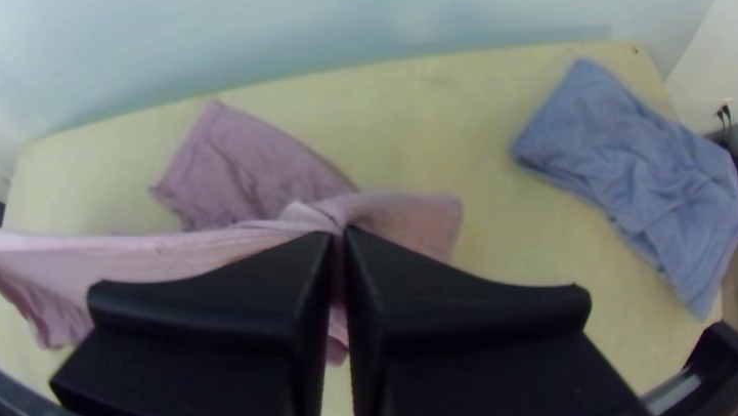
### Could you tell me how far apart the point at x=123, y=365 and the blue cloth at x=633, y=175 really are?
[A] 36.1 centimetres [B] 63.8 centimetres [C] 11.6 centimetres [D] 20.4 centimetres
[A] 36.1 centimetres

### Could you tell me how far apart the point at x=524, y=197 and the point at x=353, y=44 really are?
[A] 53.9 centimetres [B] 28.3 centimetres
[B] 28.3 centimetres

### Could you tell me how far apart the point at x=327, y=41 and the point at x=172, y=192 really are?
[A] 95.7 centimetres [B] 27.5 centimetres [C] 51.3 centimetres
[B] 27.5 centimetres

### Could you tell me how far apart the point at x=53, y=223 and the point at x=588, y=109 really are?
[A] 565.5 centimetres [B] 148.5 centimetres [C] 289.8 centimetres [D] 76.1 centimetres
[D] 76.1 centimetres

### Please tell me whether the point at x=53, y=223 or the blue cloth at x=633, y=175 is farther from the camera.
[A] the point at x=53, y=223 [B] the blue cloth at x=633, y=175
[A] the point at x=53, y=223

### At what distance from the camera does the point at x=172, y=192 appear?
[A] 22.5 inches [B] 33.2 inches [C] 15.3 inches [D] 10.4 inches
[C] 15.3 inches

